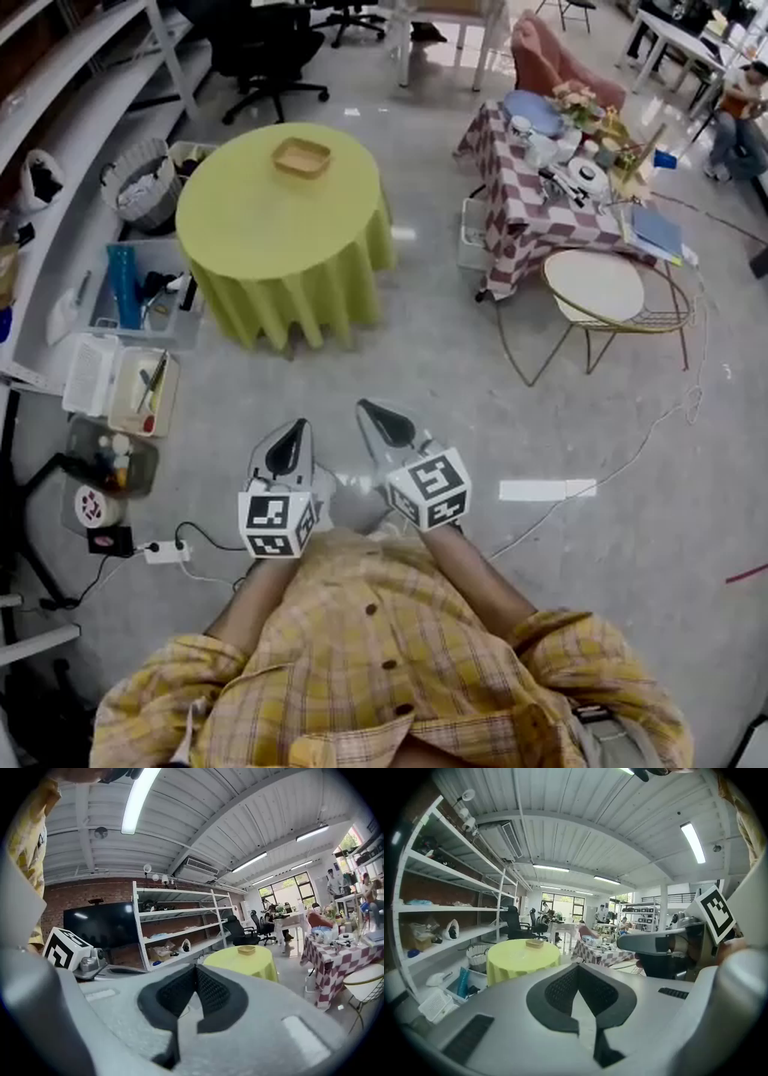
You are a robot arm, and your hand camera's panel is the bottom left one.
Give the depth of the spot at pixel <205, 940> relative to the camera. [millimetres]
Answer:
2718 mm
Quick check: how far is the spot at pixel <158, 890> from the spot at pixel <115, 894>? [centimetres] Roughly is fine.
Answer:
109 cm
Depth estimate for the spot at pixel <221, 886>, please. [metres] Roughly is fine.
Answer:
3.83 m
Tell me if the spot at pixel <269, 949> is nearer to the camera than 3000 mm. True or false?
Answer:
true
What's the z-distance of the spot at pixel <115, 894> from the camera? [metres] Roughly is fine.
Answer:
1.63 m
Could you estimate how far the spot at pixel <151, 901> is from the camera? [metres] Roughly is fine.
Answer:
1.60 m
